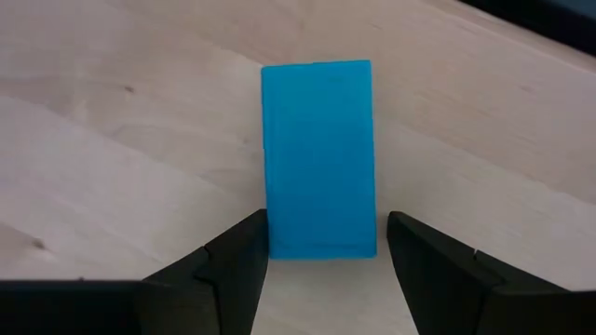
Q1. Please estimate the fingertips' distance from the blue block at 318,157.
A1. 3.1 centimeters.

